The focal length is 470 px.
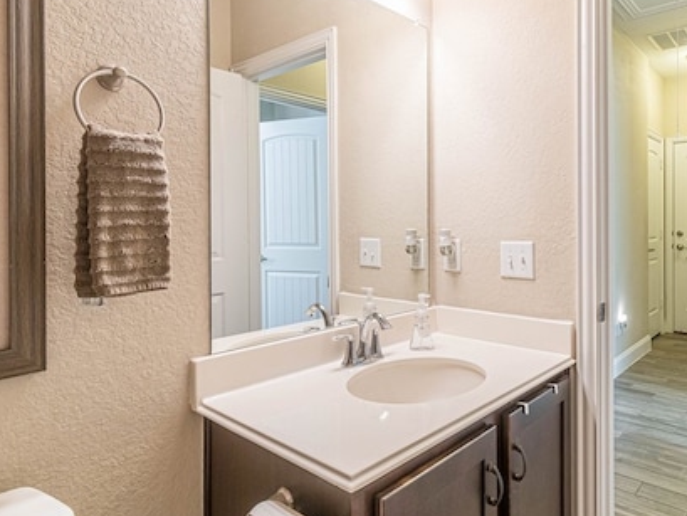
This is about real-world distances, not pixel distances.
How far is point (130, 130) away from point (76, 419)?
59 centimetres

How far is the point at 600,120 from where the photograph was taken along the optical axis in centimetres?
129

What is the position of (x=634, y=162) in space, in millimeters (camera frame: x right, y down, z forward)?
(2442, -803, 3578)

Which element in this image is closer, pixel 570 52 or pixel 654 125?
pixel 570 52

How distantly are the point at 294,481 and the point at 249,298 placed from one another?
1.66 feet

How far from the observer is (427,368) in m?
1.45

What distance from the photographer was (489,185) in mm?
1575

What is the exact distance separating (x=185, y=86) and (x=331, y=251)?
630mm

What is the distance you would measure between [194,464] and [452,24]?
1.60 meters

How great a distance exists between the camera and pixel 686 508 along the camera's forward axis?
1.85 m

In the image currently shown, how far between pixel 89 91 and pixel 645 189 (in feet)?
14.2

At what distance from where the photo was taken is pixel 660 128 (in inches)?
168

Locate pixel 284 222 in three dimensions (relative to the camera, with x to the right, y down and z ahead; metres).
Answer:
(-0.16, -0.11, 1.40)

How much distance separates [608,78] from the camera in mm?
1308

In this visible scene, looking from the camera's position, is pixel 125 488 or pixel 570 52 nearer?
pixel 125 488

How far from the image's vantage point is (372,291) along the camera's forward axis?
5.34ft

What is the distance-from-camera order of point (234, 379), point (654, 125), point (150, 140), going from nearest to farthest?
1. point (150, 140)
2. point (234, 379)
3. point (654, 125)

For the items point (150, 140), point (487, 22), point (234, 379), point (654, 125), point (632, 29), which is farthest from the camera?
point (654, 125)

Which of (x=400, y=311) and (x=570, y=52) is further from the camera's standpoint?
(x=400, y=311)

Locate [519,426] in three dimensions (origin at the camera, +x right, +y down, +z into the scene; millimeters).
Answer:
(438, 411, 1134)

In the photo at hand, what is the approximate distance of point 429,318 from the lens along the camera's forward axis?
1.69 meters

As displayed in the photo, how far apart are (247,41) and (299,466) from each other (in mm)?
1033

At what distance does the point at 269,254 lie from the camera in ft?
4.46
